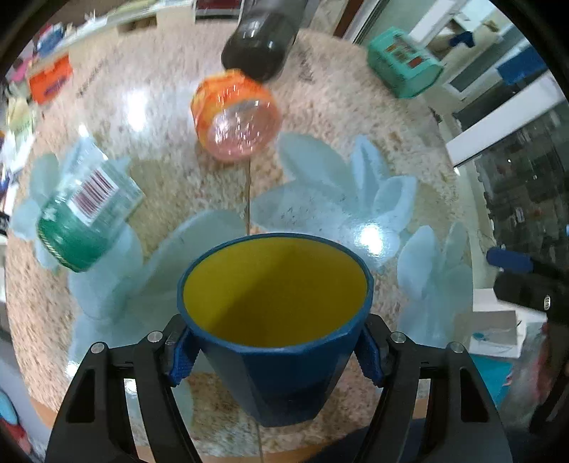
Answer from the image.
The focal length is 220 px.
**Question:** Does this frame include the speckled stone table? Write 1 for yes and 0 for no.
**Answer:** 1

**Question:** Depth-wise, which is further back, the point at <359, 268> or the point at <113, 293>?
**Answer:** The point at <113, 293>

**Question:** Give a pixel on a teal box, and its distance along the optical axis in centimetres.
**Answer:** <402, 68>, 20.3 centimeters

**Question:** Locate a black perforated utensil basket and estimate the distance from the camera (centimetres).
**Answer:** Not in the image

**Question:** how far is the blue cup seen at <281, 370> from the point at <320, 143> in real life
Give it in centimetres.
**Answer:** 19.9 centimeters

